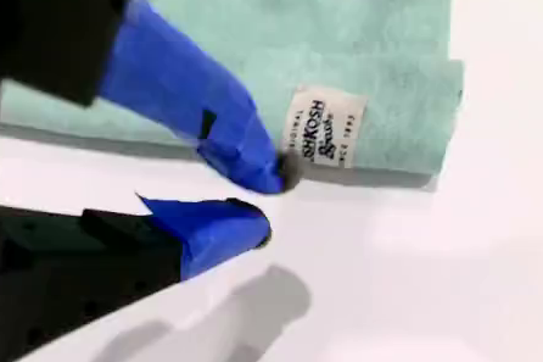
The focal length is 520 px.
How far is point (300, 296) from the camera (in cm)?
13.3
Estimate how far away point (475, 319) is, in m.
0.123
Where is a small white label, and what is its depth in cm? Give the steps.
Location: (325, 116)
Edges: (288, 118), (358, 134)
Apparent size = sqrt((358 - 288)**2 + (134 - 118)**2) = 72 px
Physical size ~ 1.9 cm
Distance = focal length * physical size / apparent size = 520 * 1.9 / 72 = 13.7 cm
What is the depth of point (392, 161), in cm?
13.5
